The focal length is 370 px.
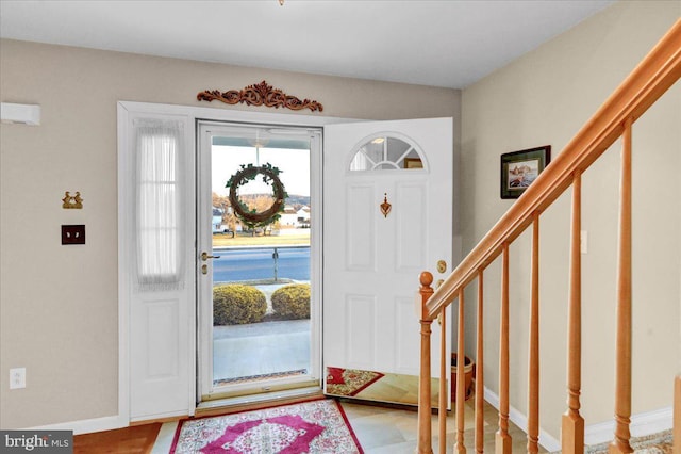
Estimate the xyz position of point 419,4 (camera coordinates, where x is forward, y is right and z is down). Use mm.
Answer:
(1894, 405, -1132)

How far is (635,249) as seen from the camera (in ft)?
5.62

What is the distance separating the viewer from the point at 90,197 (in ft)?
7.75

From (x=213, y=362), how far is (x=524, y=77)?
9.83ft

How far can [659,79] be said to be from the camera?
0.64m

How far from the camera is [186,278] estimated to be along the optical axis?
2566 millimetres

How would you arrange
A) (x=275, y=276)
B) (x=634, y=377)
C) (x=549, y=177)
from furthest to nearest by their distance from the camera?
(x=275, y=276), (x=634, y=377), (x=549, y=177)

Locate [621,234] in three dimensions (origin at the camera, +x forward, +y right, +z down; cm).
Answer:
(69, 52, 1)

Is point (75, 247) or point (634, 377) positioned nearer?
point (634, 377)

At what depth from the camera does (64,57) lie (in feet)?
7.54

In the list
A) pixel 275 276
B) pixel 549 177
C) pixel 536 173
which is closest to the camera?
pixel 549 177

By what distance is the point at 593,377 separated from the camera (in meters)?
1.94

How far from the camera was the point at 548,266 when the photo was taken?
2230 millimetres

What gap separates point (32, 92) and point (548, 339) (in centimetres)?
345

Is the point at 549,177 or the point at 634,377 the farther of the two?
the point at 634,377

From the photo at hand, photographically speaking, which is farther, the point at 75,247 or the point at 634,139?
the point at 75,247

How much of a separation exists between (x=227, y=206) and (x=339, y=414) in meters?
1.70

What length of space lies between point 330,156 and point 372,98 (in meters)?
0.60

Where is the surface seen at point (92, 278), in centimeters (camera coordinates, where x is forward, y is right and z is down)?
(238, -159, 33)

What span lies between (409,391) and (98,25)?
3011 mm

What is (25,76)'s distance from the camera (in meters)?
2.24

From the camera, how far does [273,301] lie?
2.96 m

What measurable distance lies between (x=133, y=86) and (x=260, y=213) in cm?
117
